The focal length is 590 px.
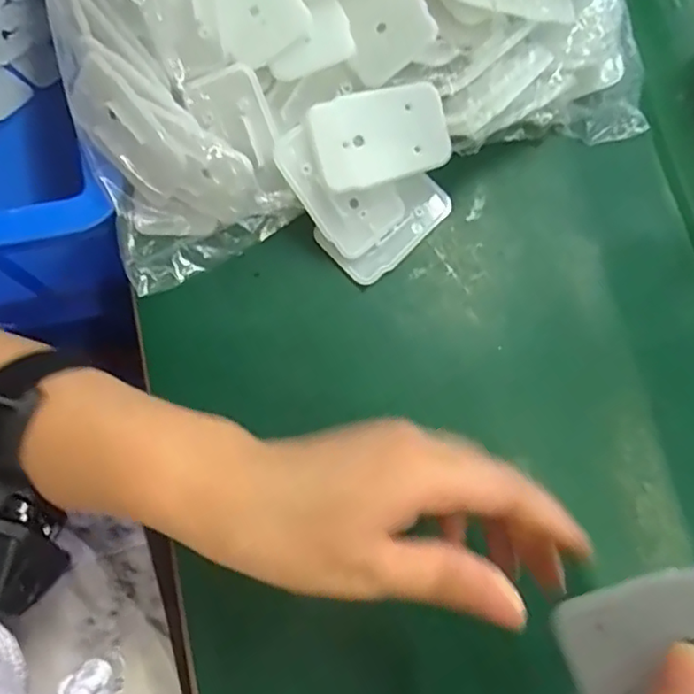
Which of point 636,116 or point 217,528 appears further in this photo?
point 636,116

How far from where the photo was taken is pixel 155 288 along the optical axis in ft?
1.007

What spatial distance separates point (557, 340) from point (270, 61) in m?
0.200

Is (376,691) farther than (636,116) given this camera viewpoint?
No

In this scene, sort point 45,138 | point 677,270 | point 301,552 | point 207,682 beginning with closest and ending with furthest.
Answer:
1. point 301,552
2. point 207,682
3. point 677,270
4. point 45,138

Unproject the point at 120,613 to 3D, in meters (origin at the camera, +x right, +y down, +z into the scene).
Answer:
(-0.114, 0.134, 0.297)

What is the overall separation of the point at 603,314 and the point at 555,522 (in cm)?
13.8

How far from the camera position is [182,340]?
30.8cm

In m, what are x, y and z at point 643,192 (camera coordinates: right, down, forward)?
(0.162, -0.084, 0.323)

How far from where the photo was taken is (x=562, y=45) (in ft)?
0.968

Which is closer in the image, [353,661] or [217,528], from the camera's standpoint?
[217,528]

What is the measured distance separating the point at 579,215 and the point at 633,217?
0.096ft

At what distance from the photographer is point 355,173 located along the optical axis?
0.291 metres

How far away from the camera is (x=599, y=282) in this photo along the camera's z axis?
31.4 cm

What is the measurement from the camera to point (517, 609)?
7.64 inches

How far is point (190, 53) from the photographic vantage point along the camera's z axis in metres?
0.284

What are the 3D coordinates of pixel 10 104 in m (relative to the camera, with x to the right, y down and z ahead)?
(-0.258, -0.186, 0.454)

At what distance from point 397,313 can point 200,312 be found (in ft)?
0.338

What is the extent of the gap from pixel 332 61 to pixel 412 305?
0.127 meters

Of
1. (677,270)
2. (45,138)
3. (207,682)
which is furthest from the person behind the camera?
(45,138)

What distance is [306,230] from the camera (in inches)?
12.39

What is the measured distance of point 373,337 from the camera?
31.3cm

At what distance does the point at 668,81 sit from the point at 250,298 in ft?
0.917
